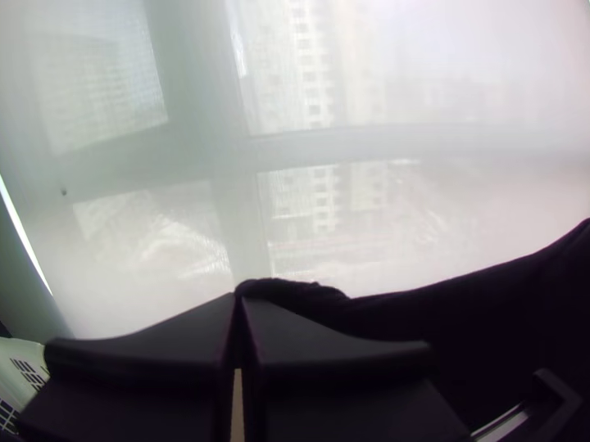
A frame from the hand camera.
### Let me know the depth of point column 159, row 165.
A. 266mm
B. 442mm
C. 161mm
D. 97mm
B

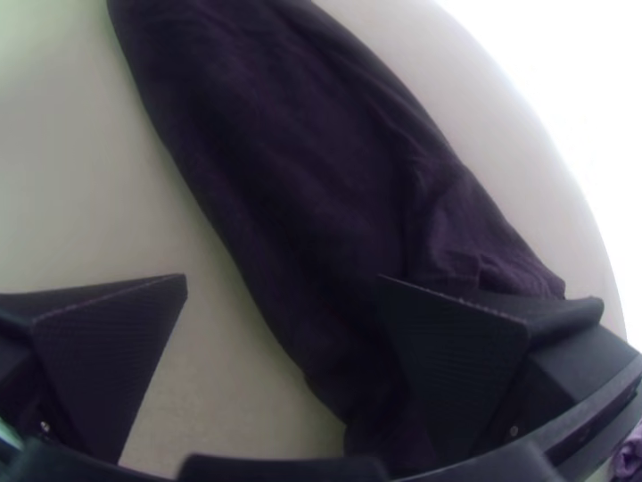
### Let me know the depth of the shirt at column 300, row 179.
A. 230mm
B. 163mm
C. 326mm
B

